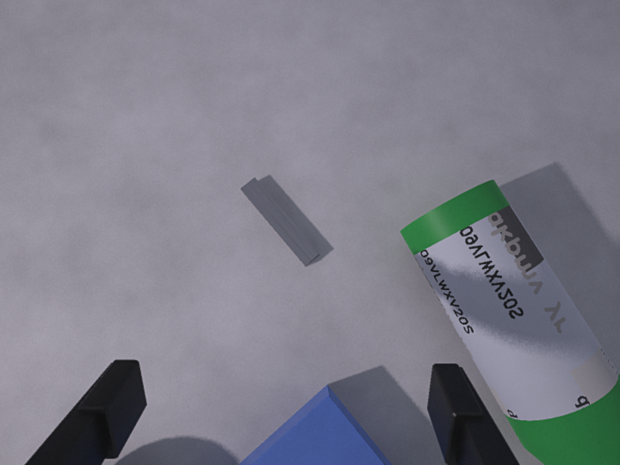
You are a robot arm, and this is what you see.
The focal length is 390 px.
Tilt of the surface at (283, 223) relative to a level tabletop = 0°
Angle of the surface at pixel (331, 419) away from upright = 90°
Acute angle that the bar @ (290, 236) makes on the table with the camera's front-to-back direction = 36°
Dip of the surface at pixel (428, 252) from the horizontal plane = 65°
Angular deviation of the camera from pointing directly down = 12°
